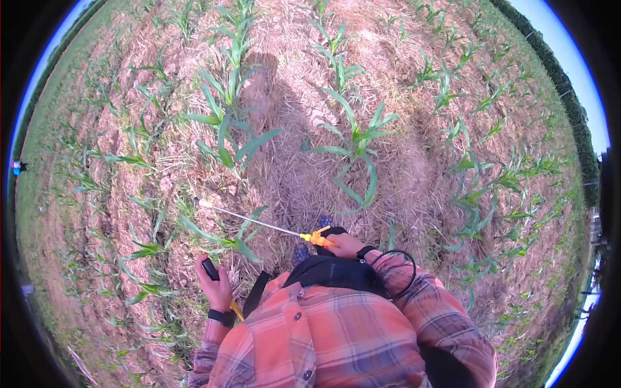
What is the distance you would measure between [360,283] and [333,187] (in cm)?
91.0

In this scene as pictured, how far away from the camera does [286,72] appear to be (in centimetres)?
132.4

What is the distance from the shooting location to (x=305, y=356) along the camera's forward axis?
0.155 m

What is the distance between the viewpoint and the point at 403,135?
1259 millimetres

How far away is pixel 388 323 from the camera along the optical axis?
199 mm

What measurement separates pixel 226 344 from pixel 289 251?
98.4 cm

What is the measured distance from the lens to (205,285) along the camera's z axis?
34.8 cm

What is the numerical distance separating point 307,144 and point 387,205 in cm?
65.0

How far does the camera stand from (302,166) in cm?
124.8

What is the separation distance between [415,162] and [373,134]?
0.477 m

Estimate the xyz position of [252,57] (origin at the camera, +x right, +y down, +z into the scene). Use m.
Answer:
(-0.458, -1.095, 1.205)

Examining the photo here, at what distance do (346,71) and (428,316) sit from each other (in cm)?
133.5

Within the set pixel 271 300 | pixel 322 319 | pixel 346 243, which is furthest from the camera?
pixel 346 243

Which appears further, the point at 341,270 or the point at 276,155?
the point at 276,155

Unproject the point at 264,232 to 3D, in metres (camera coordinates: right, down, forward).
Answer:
(-0.288, 0.206, 1.182)

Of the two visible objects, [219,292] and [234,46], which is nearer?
[219,292]

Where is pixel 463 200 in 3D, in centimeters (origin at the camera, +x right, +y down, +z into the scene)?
(111.0, 1.4, 114.8)

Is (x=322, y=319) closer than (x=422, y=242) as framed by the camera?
Yes

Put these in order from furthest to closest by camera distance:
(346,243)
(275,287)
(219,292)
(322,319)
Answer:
(346,243)
(275,287)
(219,292)
(322,319)

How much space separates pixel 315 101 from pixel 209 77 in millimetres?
775

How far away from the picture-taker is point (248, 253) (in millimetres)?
820

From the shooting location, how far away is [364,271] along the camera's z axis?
375mm

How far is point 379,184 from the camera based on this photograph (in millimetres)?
1217
